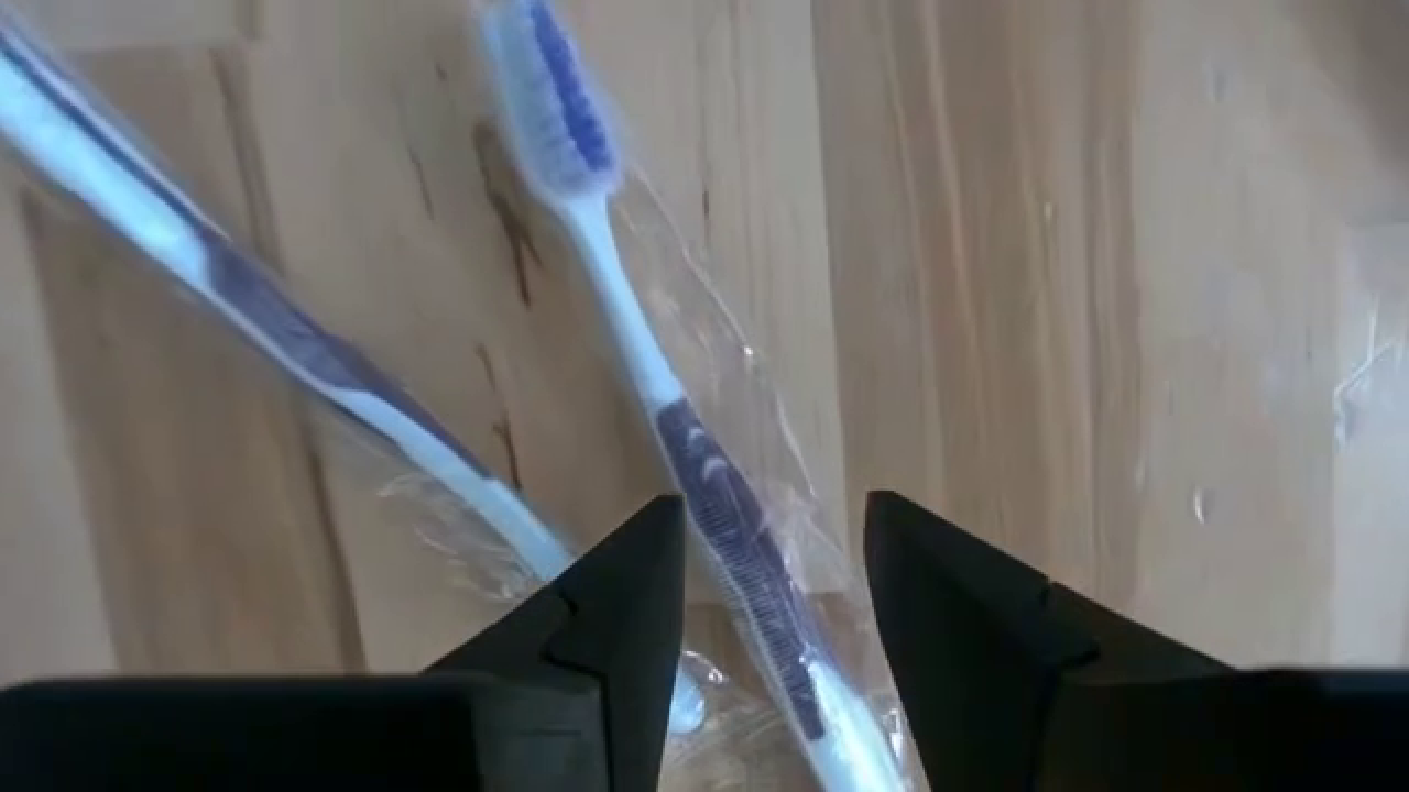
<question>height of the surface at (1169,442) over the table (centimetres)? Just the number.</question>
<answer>0.0</answer>
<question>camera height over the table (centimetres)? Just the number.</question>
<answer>11.9</answer>
